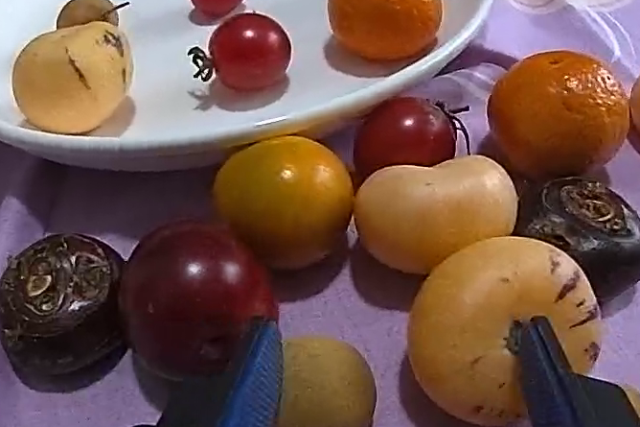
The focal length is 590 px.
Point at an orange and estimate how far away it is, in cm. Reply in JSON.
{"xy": [559, 113], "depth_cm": 18.2}
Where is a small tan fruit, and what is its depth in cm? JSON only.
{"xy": [329, 396], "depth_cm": 12.1}
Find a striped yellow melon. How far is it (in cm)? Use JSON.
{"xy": [487, 334], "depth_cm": 12.5}
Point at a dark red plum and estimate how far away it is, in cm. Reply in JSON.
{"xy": [194, 296], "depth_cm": 12.3}
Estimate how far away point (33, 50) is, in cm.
17.4
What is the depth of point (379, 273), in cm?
17.2
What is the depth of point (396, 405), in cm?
14.2
